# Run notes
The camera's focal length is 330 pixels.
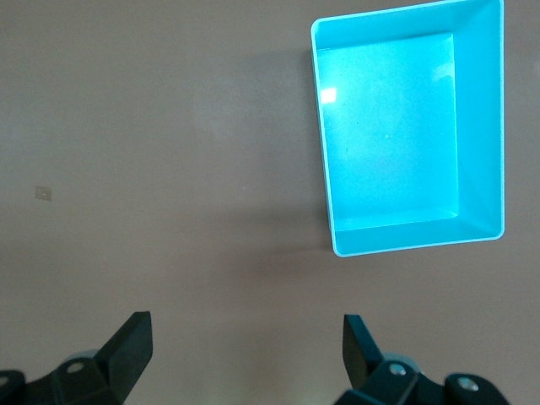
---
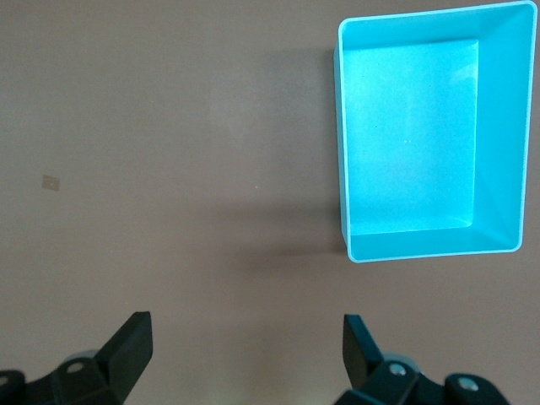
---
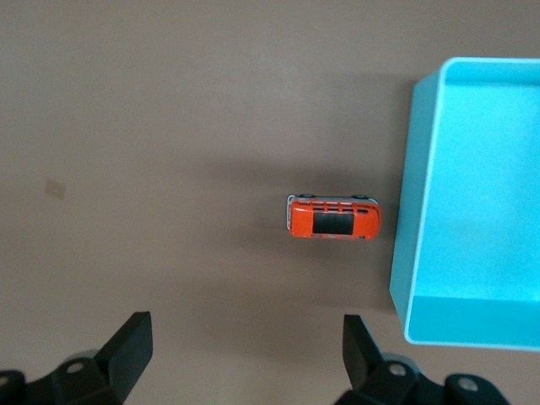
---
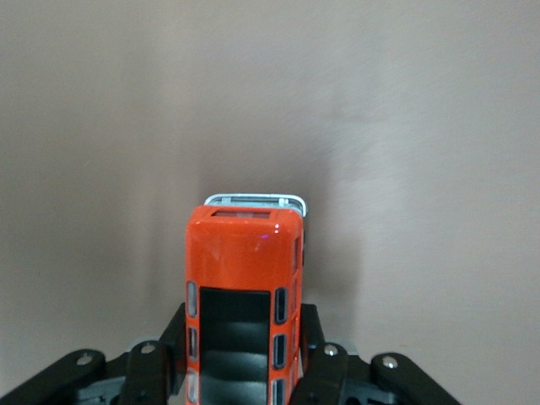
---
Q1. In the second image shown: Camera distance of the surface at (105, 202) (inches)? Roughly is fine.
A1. ~22 inches

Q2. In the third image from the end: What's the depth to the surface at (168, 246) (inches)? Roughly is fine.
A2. ~22 inches

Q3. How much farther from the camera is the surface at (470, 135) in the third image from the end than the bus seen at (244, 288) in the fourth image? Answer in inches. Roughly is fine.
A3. 16 inches

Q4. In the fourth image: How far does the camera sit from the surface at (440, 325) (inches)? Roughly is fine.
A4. ~7 inches

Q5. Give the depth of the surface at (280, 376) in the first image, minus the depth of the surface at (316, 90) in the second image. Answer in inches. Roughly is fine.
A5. 4 inches

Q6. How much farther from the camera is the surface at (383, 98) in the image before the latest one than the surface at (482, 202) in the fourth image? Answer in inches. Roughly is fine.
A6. 9 inches

